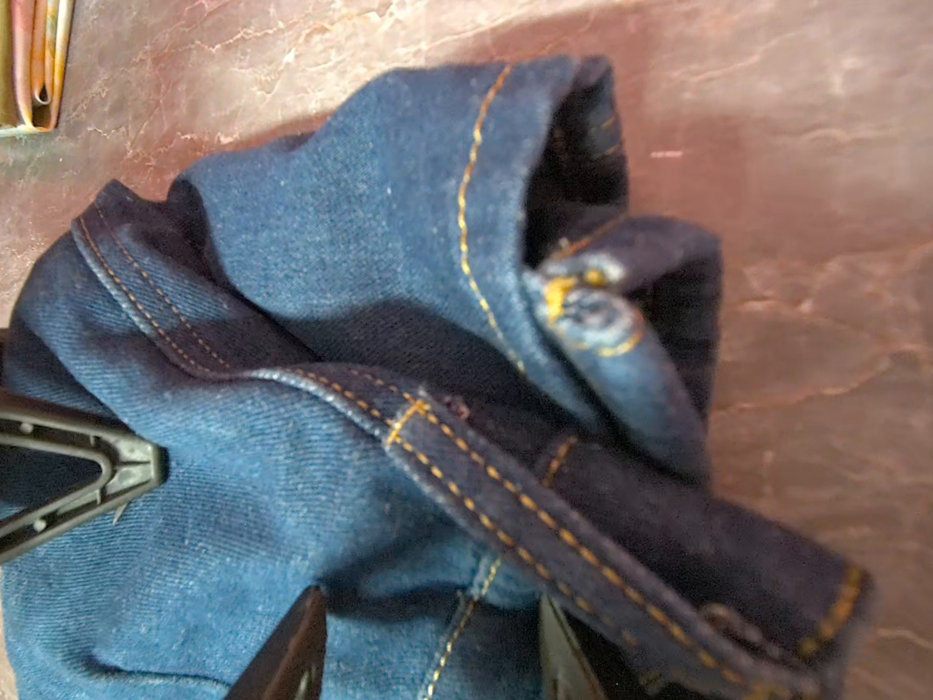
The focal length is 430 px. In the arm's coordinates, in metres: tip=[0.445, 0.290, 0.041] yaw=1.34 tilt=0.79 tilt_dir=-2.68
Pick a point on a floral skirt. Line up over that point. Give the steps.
Floral skirt: at (47, 61)
Where the gripper would land: (421, 611)
Gap right in the picture ≈ -0.284 m
Gap up in the picture ≈ 0.253 m
Picture right, in the arm's axes = (cos(yaw), sin(yaw)) = (cos(1.34), sin(1.34)) = (0.229, 0.973)
Picture up, in the arm's axes = (-sin(yaw), cos(yaw)) = (-0.973, 0.229)
Move = gap right × picture right + gap up × picture up = -0.284 × (0.229, 0.973) + 0.253 × (-0.973, 0.229) = (-0.311, -0.218) m
New position = tip + move = (0.445, 0.290) + (-0.311, -0.218) = (0.134, 0.072) m
Distance to move = √((-0.311)² + (-0.218)²) = 0.380 m
Lined up before the move (within 0.02 m)? 0.380 ≥ 0.02, so no
